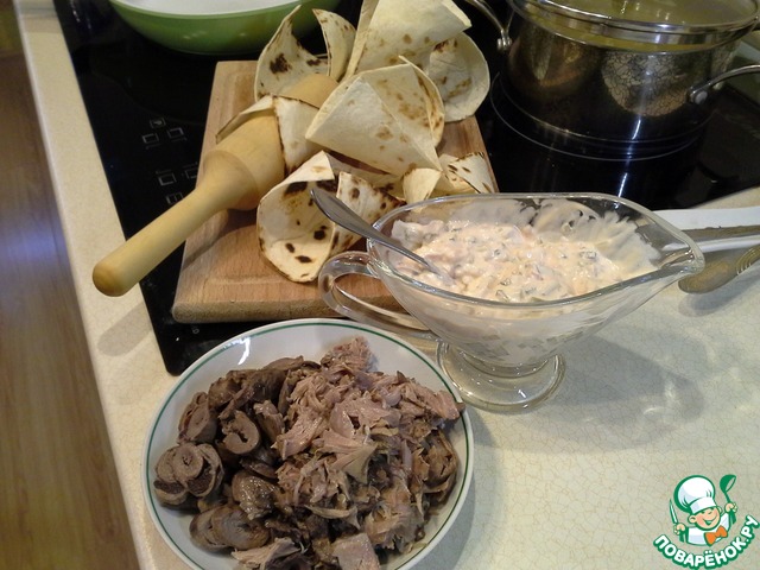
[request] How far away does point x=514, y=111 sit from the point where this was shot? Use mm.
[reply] Around 847 millimeters.
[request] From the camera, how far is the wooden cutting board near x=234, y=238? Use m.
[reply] Around 0.694 meters.
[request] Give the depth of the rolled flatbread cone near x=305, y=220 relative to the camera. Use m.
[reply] Around 0.689 meters.
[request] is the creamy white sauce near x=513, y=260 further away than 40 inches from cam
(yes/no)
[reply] No.
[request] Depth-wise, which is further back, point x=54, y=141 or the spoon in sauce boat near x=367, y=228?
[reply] Point x=54, y=141.
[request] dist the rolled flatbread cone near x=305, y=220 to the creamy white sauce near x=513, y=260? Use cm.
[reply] Around 17.5 centimeters.
